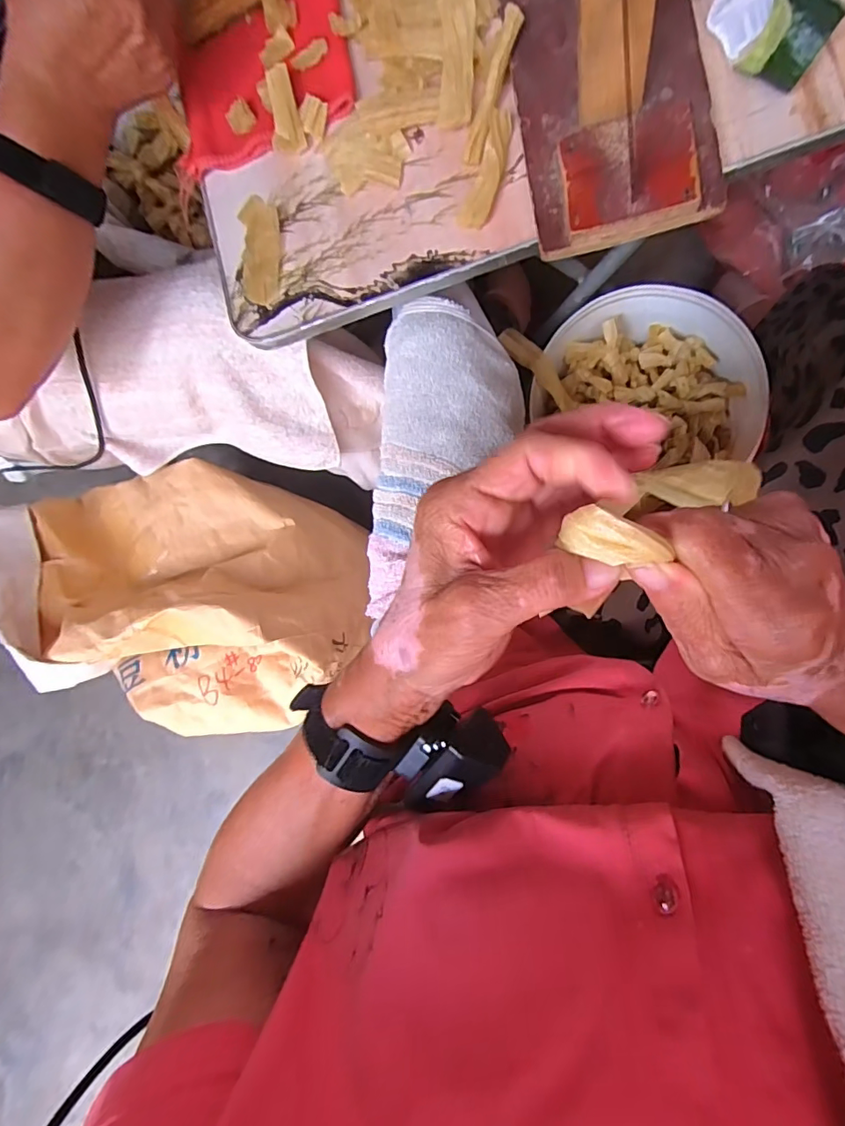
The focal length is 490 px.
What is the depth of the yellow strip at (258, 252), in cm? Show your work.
Edges: (259, 197), (262, 309)
Physical size ≈ 8.8 cm
Size in the image = sqrt((262 - 259)^2 + (309 - 197)^2) = 112 px
Depth = focal length * physical size / size in the image = 490 * 8.8 / 112 = 38.5 cm
